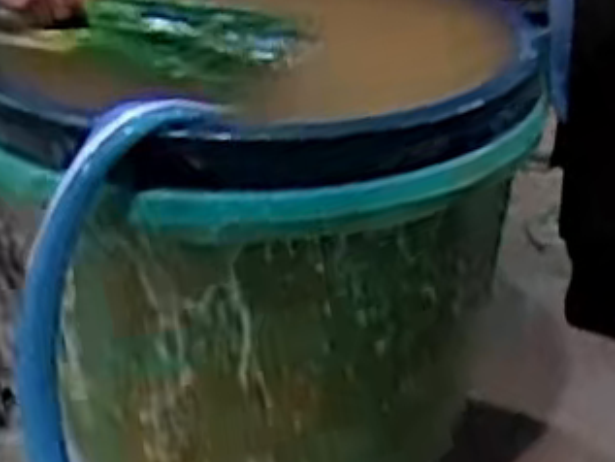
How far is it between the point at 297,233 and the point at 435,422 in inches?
18.20

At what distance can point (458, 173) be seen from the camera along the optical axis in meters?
1.543

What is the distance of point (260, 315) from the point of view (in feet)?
5.009

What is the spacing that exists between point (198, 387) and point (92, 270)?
18.3 centimetres

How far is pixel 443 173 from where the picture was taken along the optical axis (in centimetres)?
152.7

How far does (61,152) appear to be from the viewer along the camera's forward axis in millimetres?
1596

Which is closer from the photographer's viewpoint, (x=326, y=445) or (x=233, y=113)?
(x=233, y=113)

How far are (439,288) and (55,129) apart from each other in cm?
49.8

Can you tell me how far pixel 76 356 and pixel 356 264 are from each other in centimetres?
36.5

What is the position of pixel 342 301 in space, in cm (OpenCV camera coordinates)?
(4.1, 8.2, 154.8)

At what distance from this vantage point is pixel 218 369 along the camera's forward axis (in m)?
1.560

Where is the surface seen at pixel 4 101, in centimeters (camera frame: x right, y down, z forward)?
(-34.4, -14.9, 156.8)

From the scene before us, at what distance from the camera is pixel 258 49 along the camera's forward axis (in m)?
1.680

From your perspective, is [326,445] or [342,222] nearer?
[342,222]

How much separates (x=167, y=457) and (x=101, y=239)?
33.6cm

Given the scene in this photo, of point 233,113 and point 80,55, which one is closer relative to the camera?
point 233,113

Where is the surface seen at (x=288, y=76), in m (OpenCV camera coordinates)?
(-0.023, -0.188, 1.618)

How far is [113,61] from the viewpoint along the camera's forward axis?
5.499 ft

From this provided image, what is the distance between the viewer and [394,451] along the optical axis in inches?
70.55

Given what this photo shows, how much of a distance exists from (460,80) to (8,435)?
862 mm

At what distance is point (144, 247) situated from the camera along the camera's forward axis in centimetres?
154.8
